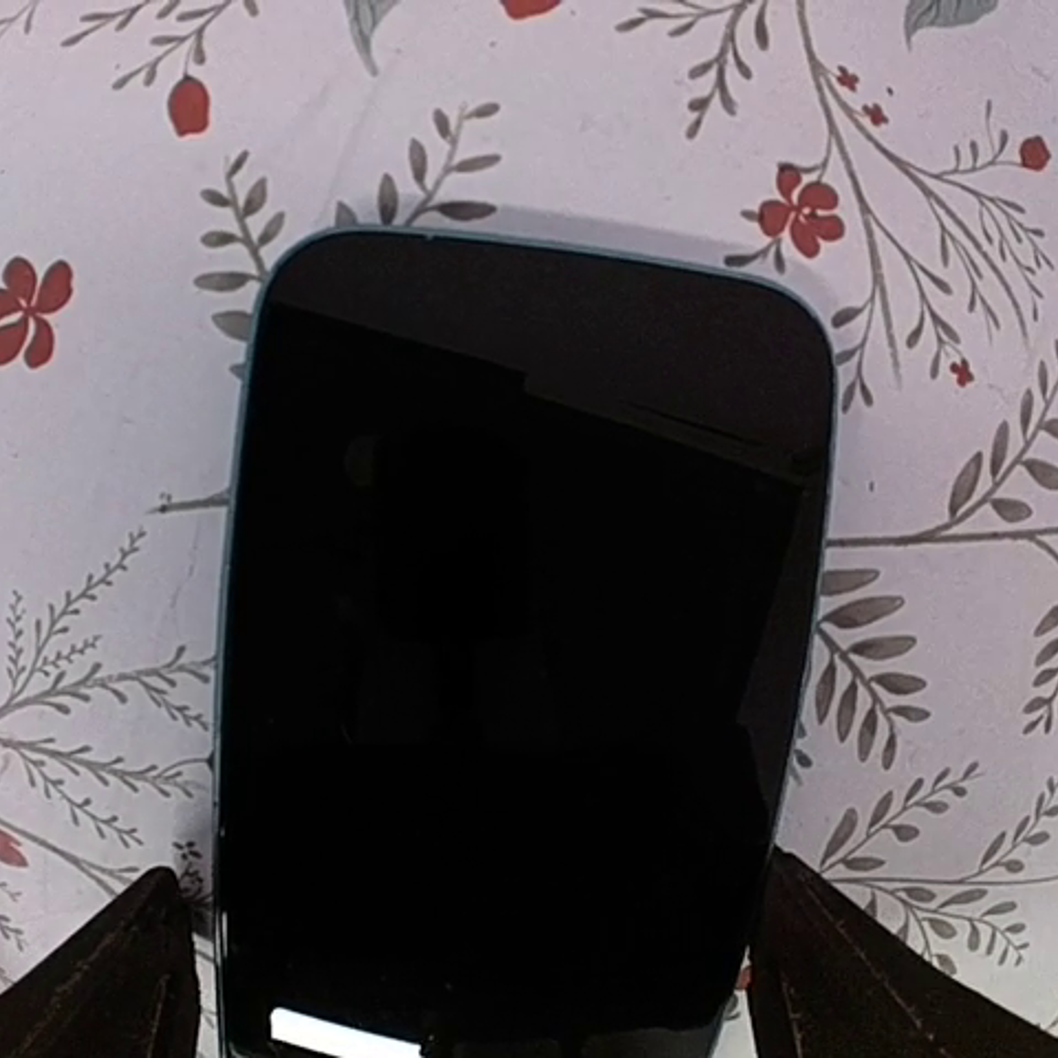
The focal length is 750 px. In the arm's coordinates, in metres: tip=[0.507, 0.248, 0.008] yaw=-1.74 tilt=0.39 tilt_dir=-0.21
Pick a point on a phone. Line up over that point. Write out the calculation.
Phone: pixel (534, 468)
Spot straight below the gripper: (470, 908)
Error right in the image: about 0.009 m
Error up in the image: about 0.058 m
Image right, in the arm's axes = (cos(yaw), sin(yaw)) = (cos(-1.74), sin(-1.74)) = (-0.168, -0.986)
Image up, in the arm's axes = (-sin(yaw), cos(yaw)) = (0.986, -0.168)
Move = error right * image right + error up * image up = 0.009 * (-0.168, -0.986) + 0.058 * (0.986, -0.168) = (0.056, -0.019) m
Target = tip + move = (0.507, 0.248) + (0.056, -0.019) = (0.563, 0.229) m
Distance to move = sqrt(0.056^2 + (-0.019)^2) = 0.059 m
Lined up before moving (within 0.02 m)? 0.059 >= 0.02, so no
